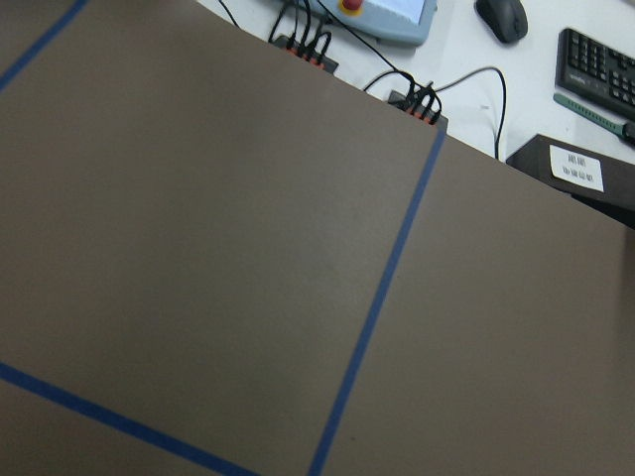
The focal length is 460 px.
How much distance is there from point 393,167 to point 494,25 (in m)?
0.45

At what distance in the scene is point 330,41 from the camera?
2.165 ft

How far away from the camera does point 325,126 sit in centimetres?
48.6

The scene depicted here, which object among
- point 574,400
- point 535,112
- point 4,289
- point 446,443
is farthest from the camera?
point 535,112

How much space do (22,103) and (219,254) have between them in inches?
8.82

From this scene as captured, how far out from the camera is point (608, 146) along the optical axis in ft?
2.45

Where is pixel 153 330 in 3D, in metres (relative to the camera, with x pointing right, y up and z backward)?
(-0.133, -0.076, -0.368)

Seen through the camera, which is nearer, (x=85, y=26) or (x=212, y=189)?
(x=212, y=189)

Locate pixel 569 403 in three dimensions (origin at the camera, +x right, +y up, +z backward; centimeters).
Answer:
(24.0, -16.0, -43.9)

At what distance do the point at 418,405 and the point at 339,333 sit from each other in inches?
3.62

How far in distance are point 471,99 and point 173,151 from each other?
1.569ft

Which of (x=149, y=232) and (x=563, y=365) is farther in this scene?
(x=563, y=365)

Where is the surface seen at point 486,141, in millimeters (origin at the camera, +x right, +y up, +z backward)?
(248, 141, -678)

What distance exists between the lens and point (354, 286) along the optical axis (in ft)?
1.40

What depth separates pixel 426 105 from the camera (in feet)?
2.00

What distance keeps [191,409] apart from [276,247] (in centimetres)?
15.2

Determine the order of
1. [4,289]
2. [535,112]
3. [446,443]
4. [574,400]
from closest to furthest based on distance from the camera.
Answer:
[4,289], [446,443], [574,400], [535,112]

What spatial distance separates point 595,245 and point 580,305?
82mm

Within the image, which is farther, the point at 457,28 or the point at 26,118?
the point at 457,28

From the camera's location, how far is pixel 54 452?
1.056 feet

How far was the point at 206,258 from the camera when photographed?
15.78 inches

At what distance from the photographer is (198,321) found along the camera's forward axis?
0.38 metres

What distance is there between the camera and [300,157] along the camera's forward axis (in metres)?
0.46
